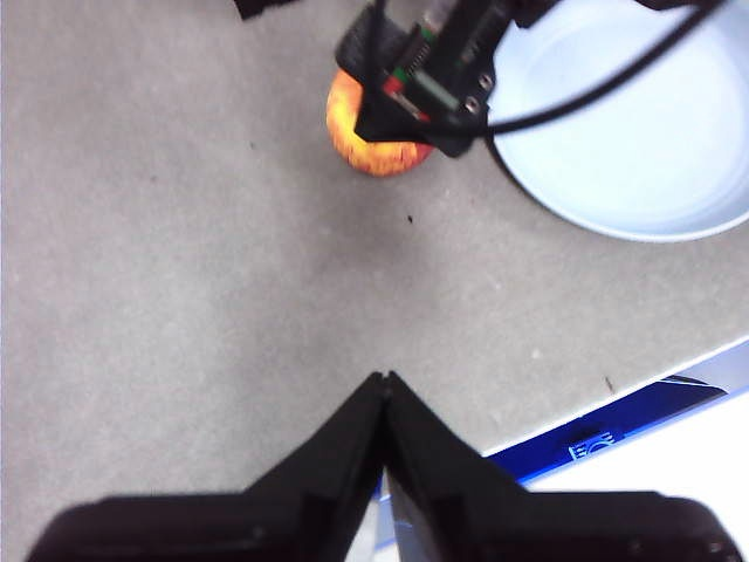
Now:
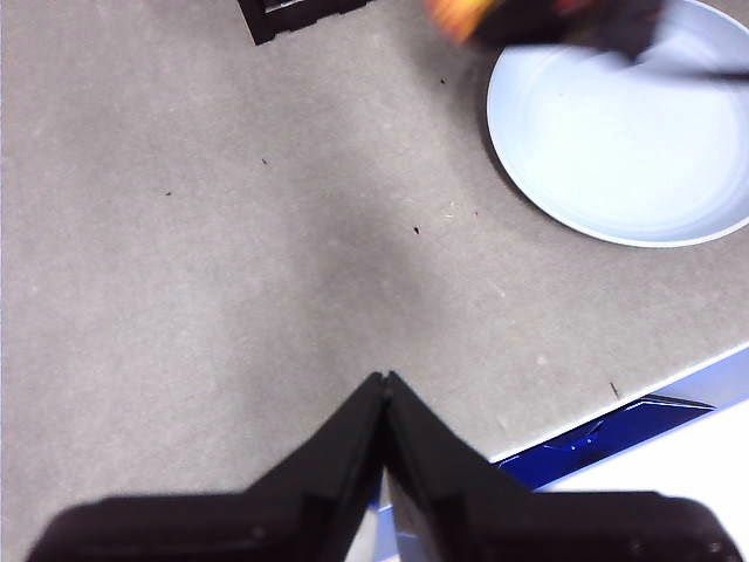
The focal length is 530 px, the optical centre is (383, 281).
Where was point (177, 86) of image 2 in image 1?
[160, 63]
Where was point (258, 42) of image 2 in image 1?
[245, 16]
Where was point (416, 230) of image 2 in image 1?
[409, 219]
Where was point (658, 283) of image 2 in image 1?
[656, 276]
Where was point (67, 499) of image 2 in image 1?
[56, 492]
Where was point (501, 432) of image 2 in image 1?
[494, 426]
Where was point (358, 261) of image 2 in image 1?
[350, 251]
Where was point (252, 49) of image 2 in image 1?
[239, 25]
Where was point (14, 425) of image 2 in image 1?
[0, 418]
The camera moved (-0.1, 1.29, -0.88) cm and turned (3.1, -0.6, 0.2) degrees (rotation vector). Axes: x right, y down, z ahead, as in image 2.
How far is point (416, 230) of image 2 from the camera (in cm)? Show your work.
Same point in image 1: (409, 219)
Lens distortion: small
Without the rotation = (409, 219) rotated by (-3.1, 0.6, -0.2) degrees = (414, 248)
Parallax in y = 248 - 230 = 18 px
Pixels from centre = 248 - 281 = -33 px
Depth = (focal length * move down - pixels from centre * move ahead) / parallax = (530 * 1.29 - (-33) * (-0.88)) / 18 = (683.7 - 29.04) / 18 = 654.66 / 18 = 36.4 cm
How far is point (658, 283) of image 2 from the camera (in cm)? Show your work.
Same point in image 1: (656, 276)
Lens distortion: small
Without the rotation = (656, 276) rotated by (-3.1, 0.6, -0.2) degrees = (663, 304)
Parallax in y = 304 - 283 = 21 px
Pixels from centre = 304 - 281 = 23 px
Depth = (focal length * move down - pixels from centre * move ahead) / parallax = (530 * 1.29 - 23 * (-0.88)) / 21 = (683.7 - (-20.24)) / 21 = 703.94 / 21 = 33.5 cm
